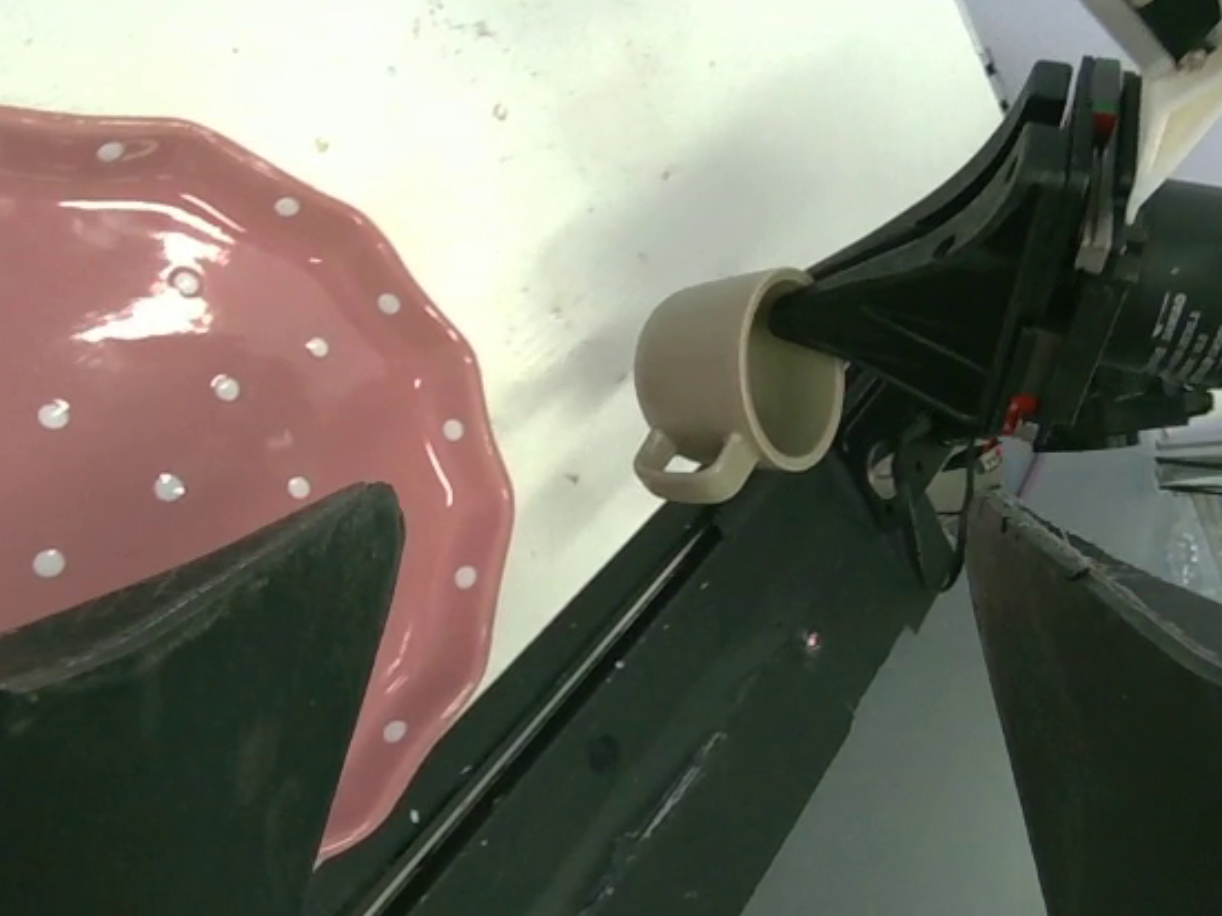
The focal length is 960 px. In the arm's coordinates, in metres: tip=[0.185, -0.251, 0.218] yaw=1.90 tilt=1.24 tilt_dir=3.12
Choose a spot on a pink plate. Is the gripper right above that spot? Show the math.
Pink plate: at (120, 344)
Going straight down, the gripper lands at: (216, 545)
Offset right in the image ≈ -0.043 m
Offset up in the image ≈ 0.047 m
Image right, in the arm's axes = (cos(yaw), sin(yaw)) = (cos(1.90), sin(1.90)) = (-0.323, 0.946)
Image up, in the arm's axes = (-sin(yaw), cos(yaw)) = (-0.946, -0.323)
Move = offset right * image right + offset up * image up = -0.043 * (-0.323, 0.946) + 0.047 * (-0.946, -0.323) = (-0.031, -0.056) m
Target = tip + move = (0.185, -0.251) + (-0.031, -0.056) = (0.154, -0.307) m
Length of the move = sqrt((-0.031)^2 + (-0.056)^2) = 0.064 m
Lined up (within 0.02 m)? 0.064 >= 0.02, so no
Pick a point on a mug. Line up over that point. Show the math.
Mug: at (741, 393)
Going straight down, the gripper lands at: (216, 545)
Offset right in the image ≈ 0.104 m
Offset up in the image ≈ 0.047 m
Image right, in the arm's axes = (cos(yaw), sin(yaw)) = (cos(1.90), sin(1.90)) = (-0.323, 0.946)
Image up, in the arm's axes = (-sin(yaw), cos(yaw)) = (-0.946, -0.323)
Move = offset right * image right + offset up * image up = 0.104 * (-0.323, 0.946) + 0.047 * (-0.946, -0.323) = (-0.078, 0.083) m
Target = tip + move = (0.185, -0.251) + (-0.078, 0.083) = (0.107, -0.168) m
Length of the move = sqrt((-0.078)^2 + 0.083^2) = 0.114 m
Lined up to begin with (within 0.02 m)? 0.114 >= 0.02, so no
